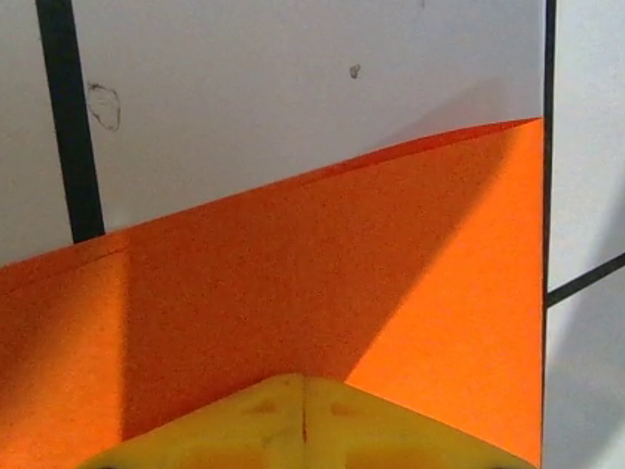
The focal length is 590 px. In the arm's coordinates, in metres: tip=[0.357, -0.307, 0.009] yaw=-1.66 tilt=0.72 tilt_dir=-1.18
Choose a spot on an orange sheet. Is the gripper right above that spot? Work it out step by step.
Orange sheet: at (381, 271)
Going straight down, the gripper lands at: (294, 405)
Gap right in the image ~ 0.017 m
Gap up in the image ~ 0.020 m
Image right, in the arm's axes = (cos(yaw), sin(yaw)) = (cos(-1.66), sin(-1.66)) = (-0.089, -0.996)
Image up, in the arm's axes = (-sin(yaw), cos(yaw)) = (0.996, -0.089)
Move = gap right * image right + gap up * image up = 0.017 * (-0.089, -0.996) + 0.020 * (0.996, -0.089) = (0.018, -0.019) m
New position = tip + move = (0.357, -0.307) + (0.018, -0.019) = (0.375, -0.326) m
Distance to move = sqrt(0.018**2 + (-0.019)**2) = 0.026 m
Lined up (within 0.02 m)? 0.026 >= 0.02, so no
